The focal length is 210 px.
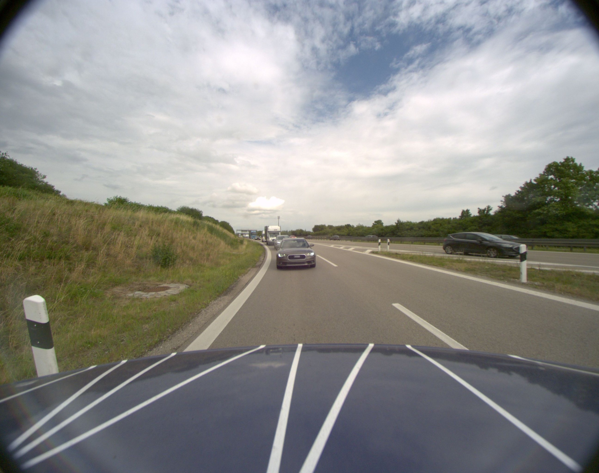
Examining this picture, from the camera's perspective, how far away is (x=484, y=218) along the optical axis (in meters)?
39.2

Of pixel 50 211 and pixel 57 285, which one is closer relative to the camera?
pixel 57 285

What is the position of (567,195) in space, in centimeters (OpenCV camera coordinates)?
(3570, -582, 2810)

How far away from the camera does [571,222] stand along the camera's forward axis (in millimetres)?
28539

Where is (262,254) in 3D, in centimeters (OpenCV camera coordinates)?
(-354, 145, 1934)

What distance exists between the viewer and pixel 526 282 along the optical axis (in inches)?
253

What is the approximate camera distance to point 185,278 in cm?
851

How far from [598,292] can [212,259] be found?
17555mm

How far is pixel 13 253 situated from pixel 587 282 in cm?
1615

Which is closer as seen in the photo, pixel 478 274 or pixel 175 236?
pixel 478 274

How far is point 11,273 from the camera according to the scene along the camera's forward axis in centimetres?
509

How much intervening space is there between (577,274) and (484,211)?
41435 millimetres

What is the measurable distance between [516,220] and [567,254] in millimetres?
25655

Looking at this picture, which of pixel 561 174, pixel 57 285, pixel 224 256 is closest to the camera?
pixel 57 285

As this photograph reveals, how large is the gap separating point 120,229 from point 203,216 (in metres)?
63.5

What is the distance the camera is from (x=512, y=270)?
7.75 m

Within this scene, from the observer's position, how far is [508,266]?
9408 mm

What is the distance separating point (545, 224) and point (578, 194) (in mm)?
5112

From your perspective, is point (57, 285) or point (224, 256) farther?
point (224, 256)

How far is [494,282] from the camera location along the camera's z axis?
21.4ft

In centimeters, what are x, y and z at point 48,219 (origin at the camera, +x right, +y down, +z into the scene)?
(-955, -73, 798)

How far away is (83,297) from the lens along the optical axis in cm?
534

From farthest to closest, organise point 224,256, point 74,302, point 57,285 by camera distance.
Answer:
point 224,256 > point 57,285 > point 74,302
